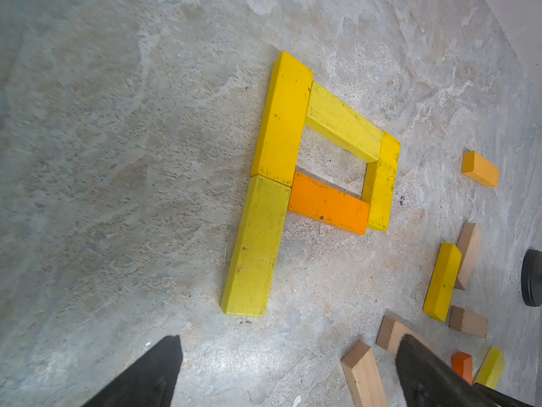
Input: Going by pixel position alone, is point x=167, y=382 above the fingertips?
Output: no
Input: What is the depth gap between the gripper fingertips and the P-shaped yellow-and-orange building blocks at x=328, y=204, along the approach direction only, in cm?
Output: 10.5 centimetres
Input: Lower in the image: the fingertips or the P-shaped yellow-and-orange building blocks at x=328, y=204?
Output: the fingertips
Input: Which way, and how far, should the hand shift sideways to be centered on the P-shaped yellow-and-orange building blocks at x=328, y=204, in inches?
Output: 1.3 inches to the right
